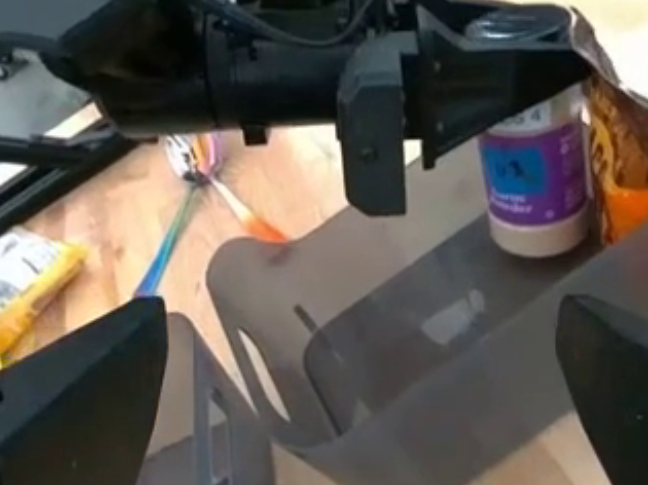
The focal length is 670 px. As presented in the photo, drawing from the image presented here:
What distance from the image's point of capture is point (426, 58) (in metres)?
0.238

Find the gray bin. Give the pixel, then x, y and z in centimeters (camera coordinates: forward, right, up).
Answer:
(498,338), at (22.8, 5.8, -3.2)

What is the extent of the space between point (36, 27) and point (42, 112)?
331.7cm

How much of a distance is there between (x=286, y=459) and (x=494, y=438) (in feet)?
0.369

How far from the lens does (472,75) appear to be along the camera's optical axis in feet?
0.831

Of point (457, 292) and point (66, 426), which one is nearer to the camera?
point (66, 426)

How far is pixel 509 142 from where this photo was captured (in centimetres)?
27.6

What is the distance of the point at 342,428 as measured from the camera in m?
0.330

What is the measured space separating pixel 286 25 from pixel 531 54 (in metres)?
0.097

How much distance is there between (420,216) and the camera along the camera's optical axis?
0.365 metres

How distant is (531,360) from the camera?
0.804ft

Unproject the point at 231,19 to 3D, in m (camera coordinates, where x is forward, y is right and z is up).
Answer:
(0.260, -0.037, 0.089)

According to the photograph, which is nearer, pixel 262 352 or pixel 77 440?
pixel 77 440

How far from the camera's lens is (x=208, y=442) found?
362 mm

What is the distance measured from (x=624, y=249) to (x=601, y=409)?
153 millimetres

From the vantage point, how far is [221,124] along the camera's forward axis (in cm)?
28.5

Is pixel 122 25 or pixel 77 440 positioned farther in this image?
pixel 122 25

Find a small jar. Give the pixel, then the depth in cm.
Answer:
[535, 171], 28.1 cm

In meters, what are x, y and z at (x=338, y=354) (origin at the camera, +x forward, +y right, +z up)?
(0.363, 0.007, -0.060)
